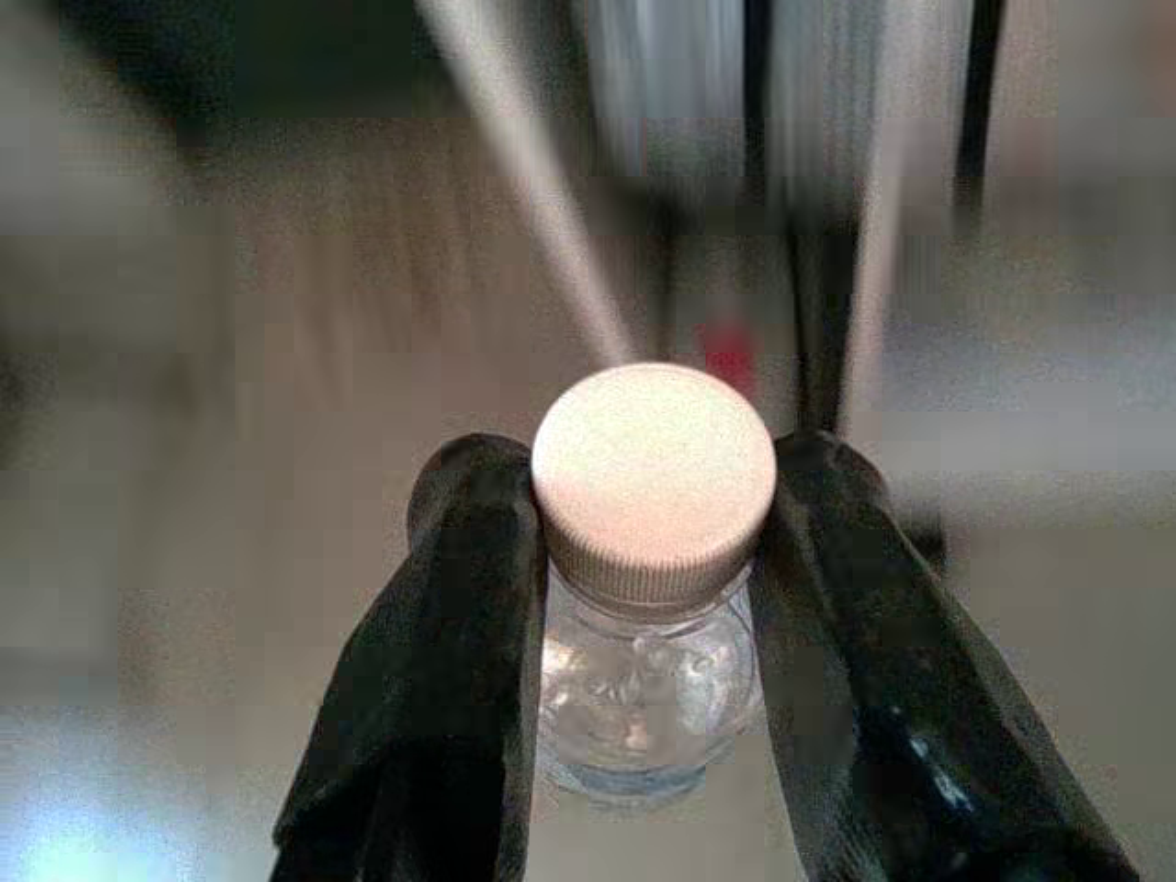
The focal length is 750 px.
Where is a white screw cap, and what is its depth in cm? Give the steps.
Location: (651, 460)
Edges: (653, 364), (653, 620)
Size in pixels = 620 − 364 = 256 px
True size ≈ 3.1 cm
Distance from the camera = focal length × true size ÷ size in pixels = 750 × 3.1 ÷ 256 = 9.1 cm
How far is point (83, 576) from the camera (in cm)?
95.1
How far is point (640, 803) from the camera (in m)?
0.127
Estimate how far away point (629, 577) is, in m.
0.081
